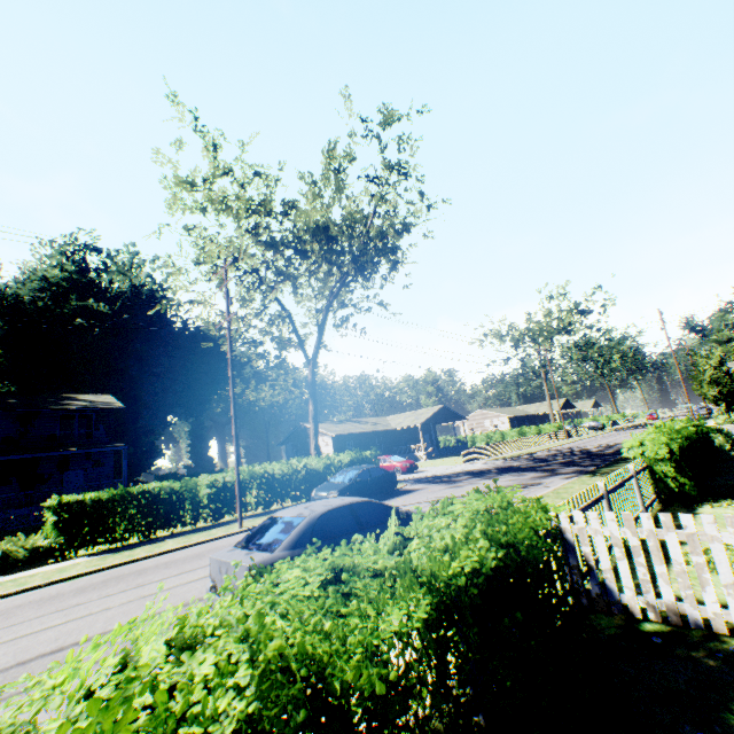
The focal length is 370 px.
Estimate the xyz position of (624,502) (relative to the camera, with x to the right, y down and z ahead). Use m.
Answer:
(5.54, 2.92, 7.89)

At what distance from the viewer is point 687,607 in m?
4.21

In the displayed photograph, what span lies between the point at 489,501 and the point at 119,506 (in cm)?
1732

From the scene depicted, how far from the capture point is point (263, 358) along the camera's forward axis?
24938mm

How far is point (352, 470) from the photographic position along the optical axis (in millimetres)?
18188

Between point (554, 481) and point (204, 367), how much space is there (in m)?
51.8

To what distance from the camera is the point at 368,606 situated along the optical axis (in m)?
2.32

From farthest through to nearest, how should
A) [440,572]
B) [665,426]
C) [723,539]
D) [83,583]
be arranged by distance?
[665,426] → [83,583] → [723,539] → [440,572]

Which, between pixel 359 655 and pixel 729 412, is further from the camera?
pixel 729 412

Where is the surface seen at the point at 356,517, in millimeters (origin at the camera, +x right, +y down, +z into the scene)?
(-202, 2793, 6797)

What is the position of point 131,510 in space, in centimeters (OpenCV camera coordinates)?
(-1022, 624, 1591)

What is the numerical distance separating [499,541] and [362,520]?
405 centimetres

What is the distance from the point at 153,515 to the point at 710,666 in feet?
57.2

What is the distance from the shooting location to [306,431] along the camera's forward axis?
45938mm

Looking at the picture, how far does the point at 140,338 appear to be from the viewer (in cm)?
5072

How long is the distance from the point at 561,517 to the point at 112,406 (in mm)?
34965

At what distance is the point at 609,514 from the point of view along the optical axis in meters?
4.80

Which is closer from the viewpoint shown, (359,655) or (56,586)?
(359,655)

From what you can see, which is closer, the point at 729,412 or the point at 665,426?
the point at 665,426

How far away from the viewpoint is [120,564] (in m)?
11.6

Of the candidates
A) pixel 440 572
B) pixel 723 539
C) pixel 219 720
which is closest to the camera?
pixel 219 720

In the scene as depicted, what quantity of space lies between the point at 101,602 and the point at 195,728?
939cm

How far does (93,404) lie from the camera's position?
30797 mm
